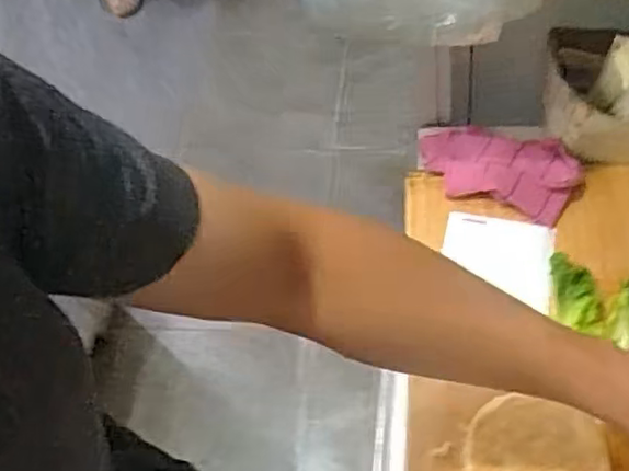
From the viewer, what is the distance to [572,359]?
42.3cm

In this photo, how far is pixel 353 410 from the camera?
148.6cm

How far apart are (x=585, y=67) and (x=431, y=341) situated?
445 millimetres

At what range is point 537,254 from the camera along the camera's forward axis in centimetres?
68.7

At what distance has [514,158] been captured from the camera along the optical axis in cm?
69.1

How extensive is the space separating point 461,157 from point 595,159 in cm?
14.9

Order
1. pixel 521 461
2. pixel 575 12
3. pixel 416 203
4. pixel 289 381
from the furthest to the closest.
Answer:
pixel 289 381
pixel 416 203
pixel 575 12
pixel 521 461

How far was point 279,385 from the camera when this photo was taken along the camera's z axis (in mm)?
1543

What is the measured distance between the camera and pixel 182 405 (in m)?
1.556

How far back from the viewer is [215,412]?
5.062 ft

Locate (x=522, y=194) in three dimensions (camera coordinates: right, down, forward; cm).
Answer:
(21.5, -4.1, 68.4)

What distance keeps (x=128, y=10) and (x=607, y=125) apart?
1.961m

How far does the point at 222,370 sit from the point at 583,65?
1092mm

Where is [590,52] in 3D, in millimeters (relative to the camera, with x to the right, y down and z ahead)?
(306, -202, 700)

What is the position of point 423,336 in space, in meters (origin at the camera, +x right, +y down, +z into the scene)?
(0.068, 0.061, 0.428)

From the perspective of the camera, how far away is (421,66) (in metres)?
1.712

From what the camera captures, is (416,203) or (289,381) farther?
(289,381)

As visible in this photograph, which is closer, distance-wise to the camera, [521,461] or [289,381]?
[521,461]

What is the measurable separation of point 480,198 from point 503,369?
294mm

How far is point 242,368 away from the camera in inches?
61.61

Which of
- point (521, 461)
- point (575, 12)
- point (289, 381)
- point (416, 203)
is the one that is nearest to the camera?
point (521, 461)

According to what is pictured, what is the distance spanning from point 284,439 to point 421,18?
3.744 ft
